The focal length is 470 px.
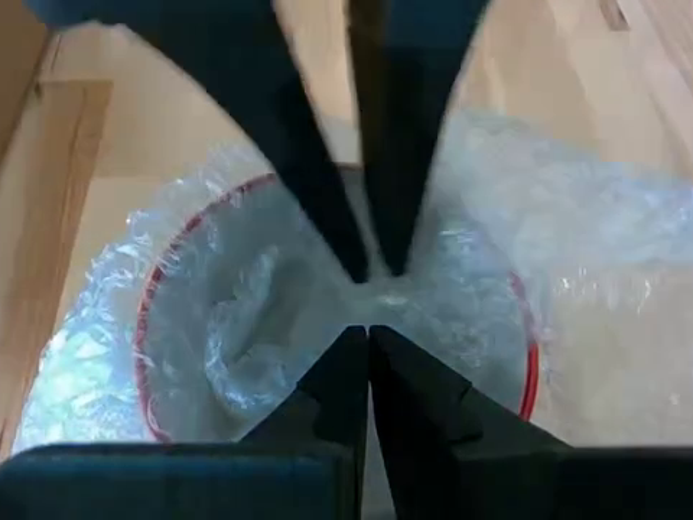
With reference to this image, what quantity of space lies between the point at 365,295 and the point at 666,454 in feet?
0.373

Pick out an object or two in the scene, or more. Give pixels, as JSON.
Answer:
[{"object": "red-rimmed mug", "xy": [337, 325]}]

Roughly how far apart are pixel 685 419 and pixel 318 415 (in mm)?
210

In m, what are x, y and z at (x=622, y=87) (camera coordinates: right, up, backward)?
(0.167, 0.105, -0.290)

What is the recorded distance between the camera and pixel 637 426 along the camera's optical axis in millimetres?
202

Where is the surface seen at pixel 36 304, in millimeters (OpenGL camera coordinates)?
(-148, -21, -215)

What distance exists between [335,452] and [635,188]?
10.82 inches

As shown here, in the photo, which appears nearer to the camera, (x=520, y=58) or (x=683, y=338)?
(x=683, y=338)

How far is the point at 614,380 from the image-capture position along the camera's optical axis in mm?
211

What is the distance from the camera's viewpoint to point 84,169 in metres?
0.250

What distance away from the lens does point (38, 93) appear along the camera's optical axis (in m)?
0.274

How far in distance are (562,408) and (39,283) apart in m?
0.249

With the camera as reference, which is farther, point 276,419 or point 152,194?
point 152,194

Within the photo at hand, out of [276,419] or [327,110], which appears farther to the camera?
[327,110]

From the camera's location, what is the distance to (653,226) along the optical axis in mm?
245

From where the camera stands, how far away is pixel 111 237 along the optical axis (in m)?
0.232

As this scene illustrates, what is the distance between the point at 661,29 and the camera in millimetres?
314

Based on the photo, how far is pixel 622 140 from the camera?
0.271 m
